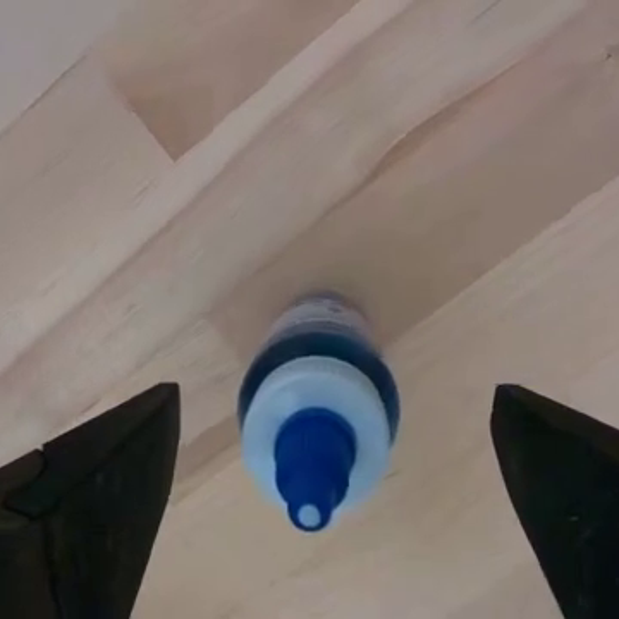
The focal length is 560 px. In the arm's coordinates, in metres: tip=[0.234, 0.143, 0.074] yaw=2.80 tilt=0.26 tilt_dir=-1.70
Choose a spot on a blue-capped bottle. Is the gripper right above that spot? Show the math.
Blue-capped bottle: pixel (317, 408)
Going straight down, the gripper lands at: (324, 411)
Error right in the picture ≈ -0.001 m
Error up in the picture ≈ 0.004 m
Picture right, in the arm's axes = (cos(yaw), sin(yaw)) = (cos(2.80), sin(2.80)) = (-0.942, 0.335)
Picture up, in the arm's axes = (-sin(yaw), cos(yaw)) = (-0.335, -0.942)
Move = error right × picture right + error up × picture up = -0.001 × (-0.942, 0.335) + 0.004 × (-0.335, -0.942) = (0.000, -0.004) m
Target = tip + move = (0.234, 0.143) + (0.000, -0.004) = (0.234, 0.139) m
Distance to move = √(0.000² + (-0.004)²) = 0.004 m
Lined up (within 0.02 m)? 0.004 < 0.02, so yes
